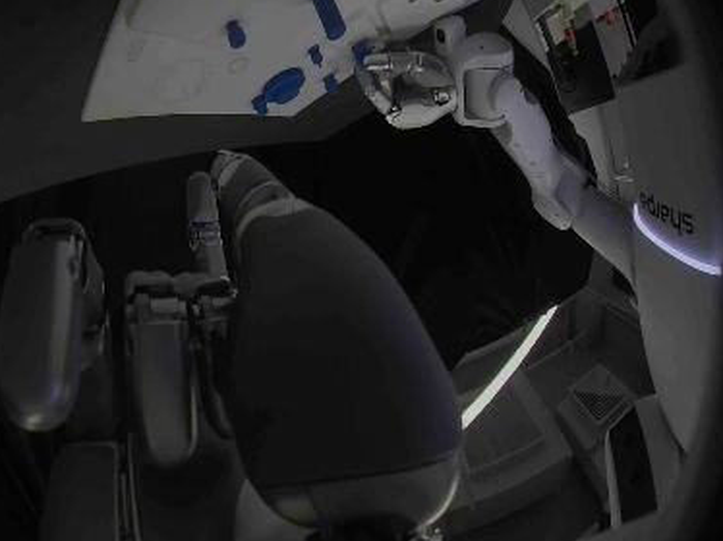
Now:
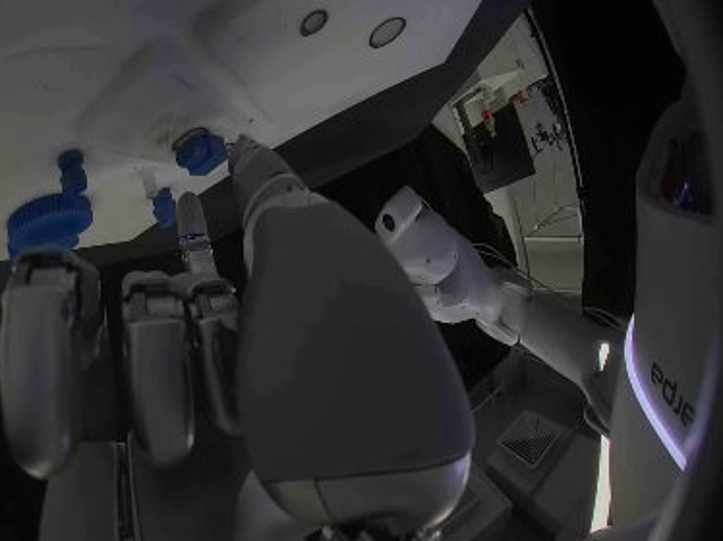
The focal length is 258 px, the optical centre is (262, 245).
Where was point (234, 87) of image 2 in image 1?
[382, 22]
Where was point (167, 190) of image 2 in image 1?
[333, 74]
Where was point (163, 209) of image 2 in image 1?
[332, 84]
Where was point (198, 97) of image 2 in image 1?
[369, 26]
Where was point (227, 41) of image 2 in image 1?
[385, 8]
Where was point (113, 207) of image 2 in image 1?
[305, 82]
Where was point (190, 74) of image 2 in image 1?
[370, 18]
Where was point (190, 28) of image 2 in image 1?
[373, 3]
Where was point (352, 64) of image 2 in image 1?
[429, 9]
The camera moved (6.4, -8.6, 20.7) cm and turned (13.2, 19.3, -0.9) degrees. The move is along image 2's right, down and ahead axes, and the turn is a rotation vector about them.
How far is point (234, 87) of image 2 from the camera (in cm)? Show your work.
Match in image 1: (382, 22)
Lens distortion: too large to triangulate
Depth by eye ~ 11.9 cm
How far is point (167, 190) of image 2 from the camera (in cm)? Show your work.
Match in image 1: (333, 74)
Lens distortion: too large to triangulate
Depth by eye ~ 21.5 cm
